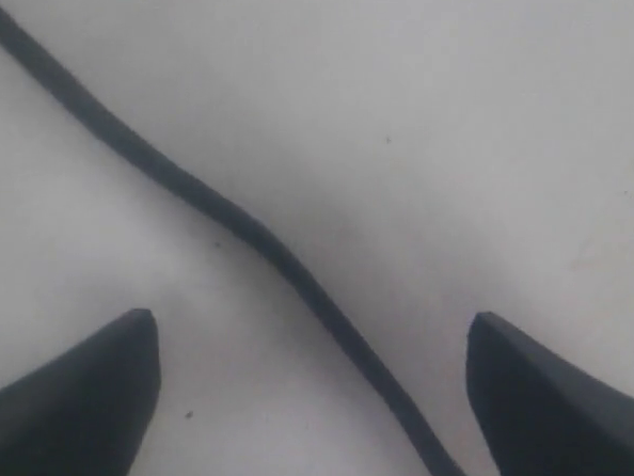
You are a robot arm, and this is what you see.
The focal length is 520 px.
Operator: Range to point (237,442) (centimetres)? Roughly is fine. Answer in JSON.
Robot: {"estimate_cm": 15}
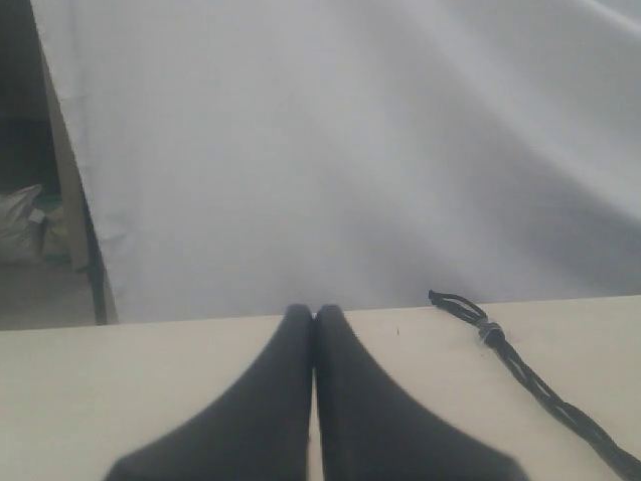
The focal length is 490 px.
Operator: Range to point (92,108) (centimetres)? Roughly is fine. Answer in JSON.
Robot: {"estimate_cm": 74}
